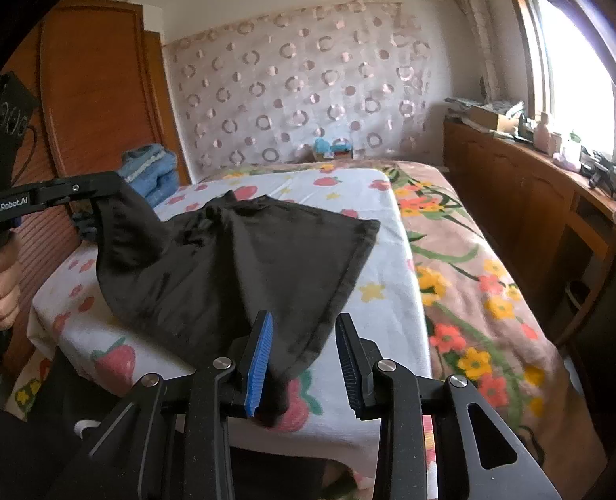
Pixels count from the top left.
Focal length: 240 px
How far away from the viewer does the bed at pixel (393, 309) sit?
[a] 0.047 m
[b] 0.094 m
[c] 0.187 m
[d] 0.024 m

c

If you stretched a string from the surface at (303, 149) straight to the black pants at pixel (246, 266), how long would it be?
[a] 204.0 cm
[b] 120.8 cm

a

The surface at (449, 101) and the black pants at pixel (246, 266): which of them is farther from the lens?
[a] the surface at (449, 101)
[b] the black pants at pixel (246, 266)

a

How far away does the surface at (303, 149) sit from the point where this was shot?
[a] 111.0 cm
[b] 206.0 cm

b

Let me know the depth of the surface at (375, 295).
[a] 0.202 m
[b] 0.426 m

a

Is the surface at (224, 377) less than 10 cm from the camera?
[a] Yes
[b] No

a

